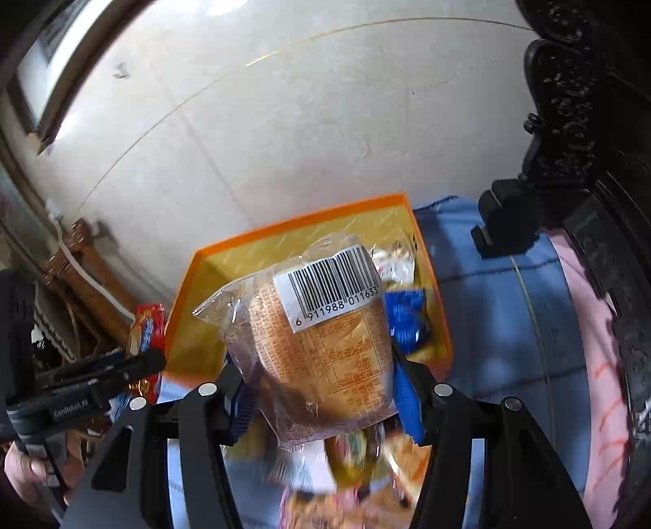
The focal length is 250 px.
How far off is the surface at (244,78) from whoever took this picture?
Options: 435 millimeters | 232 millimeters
232 millimeters

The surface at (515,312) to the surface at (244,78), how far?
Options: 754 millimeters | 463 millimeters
463 millimeters

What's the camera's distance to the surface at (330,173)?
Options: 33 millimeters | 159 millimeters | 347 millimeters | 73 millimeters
347 millimeters

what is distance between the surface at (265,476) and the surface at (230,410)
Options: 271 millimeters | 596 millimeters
271 millimeters

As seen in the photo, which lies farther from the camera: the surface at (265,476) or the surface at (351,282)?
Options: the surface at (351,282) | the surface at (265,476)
the surface at (265,476)

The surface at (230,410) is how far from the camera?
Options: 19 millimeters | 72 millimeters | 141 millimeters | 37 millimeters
72 millimeters

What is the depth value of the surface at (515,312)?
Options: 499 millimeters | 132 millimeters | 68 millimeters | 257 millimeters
257 millimeters

